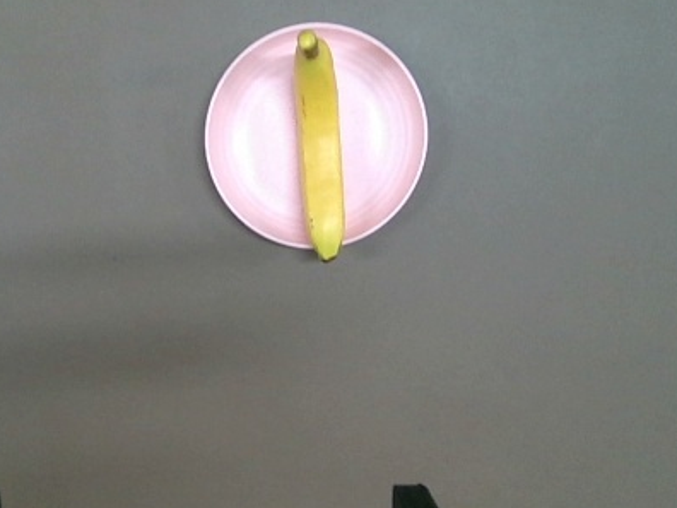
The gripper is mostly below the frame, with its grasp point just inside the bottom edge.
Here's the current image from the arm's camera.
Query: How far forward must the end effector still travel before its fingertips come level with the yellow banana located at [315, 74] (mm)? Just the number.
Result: 396
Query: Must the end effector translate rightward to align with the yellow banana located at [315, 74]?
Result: yes
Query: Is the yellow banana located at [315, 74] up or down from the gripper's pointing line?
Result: up
